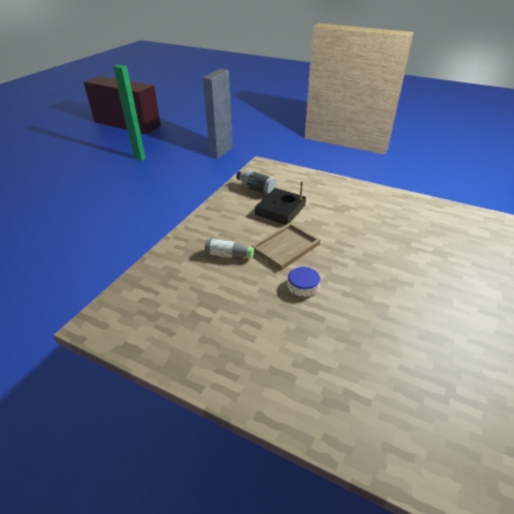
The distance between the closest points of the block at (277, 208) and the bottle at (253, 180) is 0.5 inches.
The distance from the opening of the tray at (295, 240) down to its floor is 0.5 inches.
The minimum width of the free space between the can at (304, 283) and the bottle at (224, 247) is 5.0 inches.
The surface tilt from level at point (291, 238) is 0°.
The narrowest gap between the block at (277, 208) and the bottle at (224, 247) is 7.1 inches.
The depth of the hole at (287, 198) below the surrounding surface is 0.8 inches.
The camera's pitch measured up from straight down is 50°.
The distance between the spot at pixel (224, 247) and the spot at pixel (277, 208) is 10.3 inches.
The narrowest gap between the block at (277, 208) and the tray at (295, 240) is 0.5 inches.
